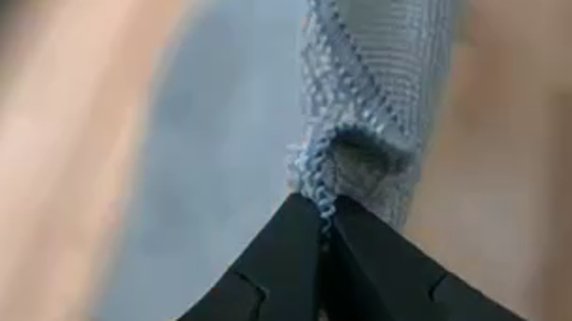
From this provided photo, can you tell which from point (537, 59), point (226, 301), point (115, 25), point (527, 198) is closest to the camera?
point (226, 301)

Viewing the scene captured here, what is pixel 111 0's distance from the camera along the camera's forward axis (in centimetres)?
36.4

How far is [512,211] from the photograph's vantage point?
294 mm

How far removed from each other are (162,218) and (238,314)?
0.816 ft

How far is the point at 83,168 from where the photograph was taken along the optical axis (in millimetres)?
322

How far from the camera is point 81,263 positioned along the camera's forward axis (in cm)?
30.1

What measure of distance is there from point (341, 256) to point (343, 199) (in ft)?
0.06

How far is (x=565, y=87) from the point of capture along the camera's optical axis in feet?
1.04

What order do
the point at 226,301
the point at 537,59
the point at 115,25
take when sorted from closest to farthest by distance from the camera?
the point at 226,301 → the point at 537,59 → the point at 115,25

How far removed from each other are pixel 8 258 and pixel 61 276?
31 mm

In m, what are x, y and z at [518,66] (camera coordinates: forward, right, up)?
(0.324, 0.124, 0.050)

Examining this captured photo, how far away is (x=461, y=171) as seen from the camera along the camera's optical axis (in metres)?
0.30

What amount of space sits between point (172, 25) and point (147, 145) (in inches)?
3.06

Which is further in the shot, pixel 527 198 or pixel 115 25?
pixel 115 25

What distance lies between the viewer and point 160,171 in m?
0.32

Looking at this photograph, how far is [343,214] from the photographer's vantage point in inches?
3.73

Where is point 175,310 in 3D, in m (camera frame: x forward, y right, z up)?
(0.288, -0.051, -0.070)

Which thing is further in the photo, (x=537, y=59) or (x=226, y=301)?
(x=537, y=59)

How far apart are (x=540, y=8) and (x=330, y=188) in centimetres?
28.2

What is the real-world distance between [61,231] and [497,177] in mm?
219

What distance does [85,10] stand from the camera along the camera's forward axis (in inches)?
14.30

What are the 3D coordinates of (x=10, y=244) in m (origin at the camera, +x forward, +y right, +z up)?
(0.308, -0.140, -0.043)

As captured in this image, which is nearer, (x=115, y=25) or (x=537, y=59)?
(x=537, y=59)
